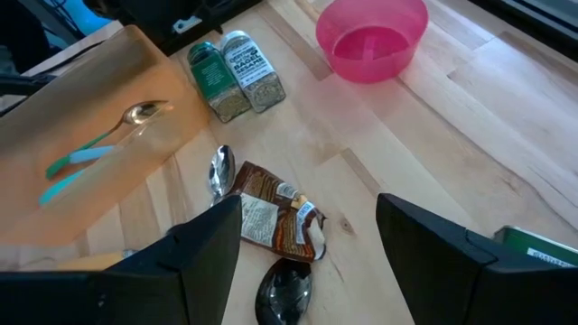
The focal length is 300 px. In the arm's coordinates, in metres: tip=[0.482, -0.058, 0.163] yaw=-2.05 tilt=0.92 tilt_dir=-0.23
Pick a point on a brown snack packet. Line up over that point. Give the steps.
Brown snack packet: pixel (284, 219)
Going straight down, the gripper lands at: (361, 276)
Offset right in the picture ≈ -0.059 m
Offset up in the picture ≈ 0.046 m
Picture right, in the arm's axes = (cos(yaw), sin(yaw)) = (cos(-2.05), sin(-2.05)) = (-0.461, -0.887)
Picture up, in the arm's axes = (-sin(yaw), cos(yaw)) = (0.887, -0.461)
Move = offset right × picture right + offset up × picture up = -0.059 × (-0.461, -0.887) + 0.046 × (0.887, -0.461) = (0.068, 0.031) m
Target = tip + move = (0.482, -0.058) + (0.068, 0.031) = (0.550, -0.027) m
Length of the move = √(0.068² + 0.031²) = 0.075 m
Lined up to begin with (within 0.02 m)? 0.075 ≥ 0.02, so no
